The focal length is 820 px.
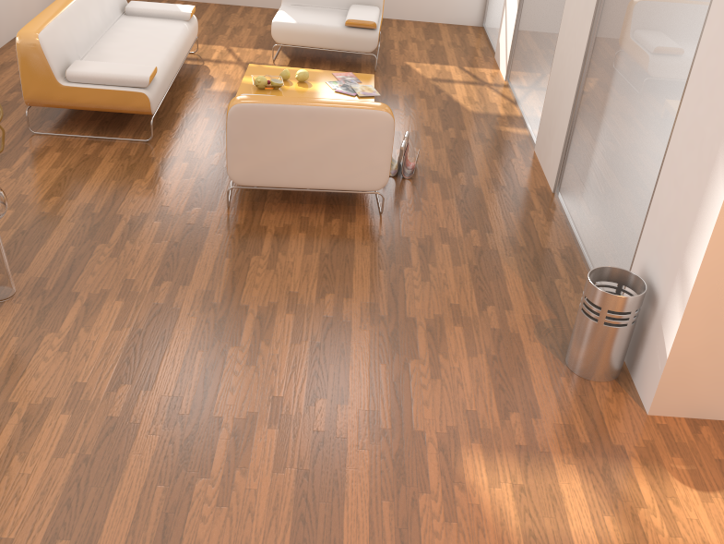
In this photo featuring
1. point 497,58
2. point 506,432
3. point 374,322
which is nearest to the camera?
point 506,432

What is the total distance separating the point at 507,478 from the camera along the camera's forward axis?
3.05m

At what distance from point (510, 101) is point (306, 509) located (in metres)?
4.72

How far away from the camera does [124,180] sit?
16.1 feet

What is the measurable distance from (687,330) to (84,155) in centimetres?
373

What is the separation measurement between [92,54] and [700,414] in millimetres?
4554

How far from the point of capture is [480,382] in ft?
11.6

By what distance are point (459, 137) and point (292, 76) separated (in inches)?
55.5

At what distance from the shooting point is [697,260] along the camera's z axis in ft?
10.1

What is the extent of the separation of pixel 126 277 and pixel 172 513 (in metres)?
1.56

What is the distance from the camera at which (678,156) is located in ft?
11.0

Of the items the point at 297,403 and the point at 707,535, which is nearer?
the point at 707,535

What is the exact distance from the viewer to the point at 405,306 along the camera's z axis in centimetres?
400

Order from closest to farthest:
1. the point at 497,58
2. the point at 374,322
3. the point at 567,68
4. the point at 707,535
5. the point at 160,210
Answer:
the point at 707,535, the point at 374,322, the point at 160,210, the point at 567,68, the point at 497,58

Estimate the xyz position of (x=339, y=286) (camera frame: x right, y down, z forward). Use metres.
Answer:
(-0.11, 0.07, 4.10)

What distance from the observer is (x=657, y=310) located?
3.43 metres

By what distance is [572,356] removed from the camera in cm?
364

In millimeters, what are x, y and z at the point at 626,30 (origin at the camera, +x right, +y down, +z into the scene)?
(1340, -1223, 4170)

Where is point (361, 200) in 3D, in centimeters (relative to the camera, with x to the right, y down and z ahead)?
(-1, -43, 495)

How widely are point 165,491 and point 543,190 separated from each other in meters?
3.34

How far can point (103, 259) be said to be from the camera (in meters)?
4.13

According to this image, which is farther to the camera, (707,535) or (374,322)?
(374,322)

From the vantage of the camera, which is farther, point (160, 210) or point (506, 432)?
point (160, 210)
